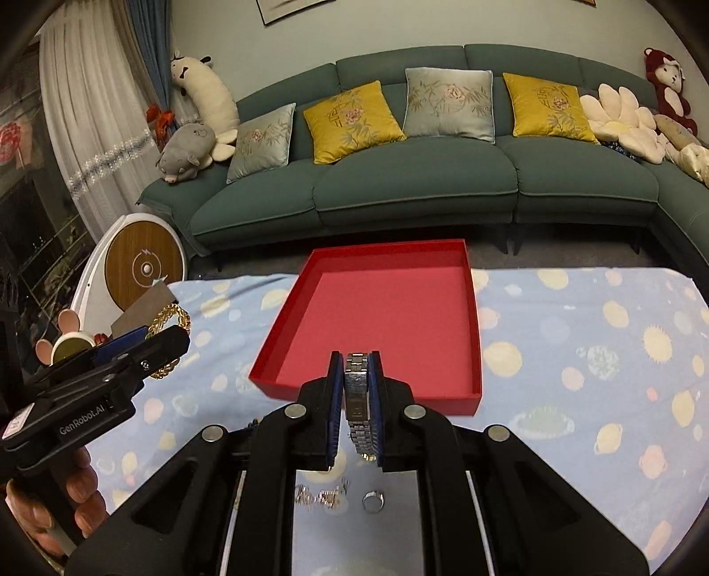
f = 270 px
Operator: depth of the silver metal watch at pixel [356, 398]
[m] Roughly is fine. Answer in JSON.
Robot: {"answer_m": 0.11}
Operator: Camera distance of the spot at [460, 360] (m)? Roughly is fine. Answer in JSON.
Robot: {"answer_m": 0.28}
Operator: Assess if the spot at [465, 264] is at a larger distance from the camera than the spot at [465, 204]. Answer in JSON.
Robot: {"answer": false}
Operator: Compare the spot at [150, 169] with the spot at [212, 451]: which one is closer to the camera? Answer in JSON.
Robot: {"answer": "spot at [212, 451]"}
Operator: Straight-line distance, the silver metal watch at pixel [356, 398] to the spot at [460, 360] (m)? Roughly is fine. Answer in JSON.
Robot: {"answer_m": 0.21}
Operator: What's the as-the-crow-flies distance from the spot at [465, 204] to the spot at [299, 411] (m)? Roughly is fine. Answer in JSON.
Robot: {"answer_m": 0.86}
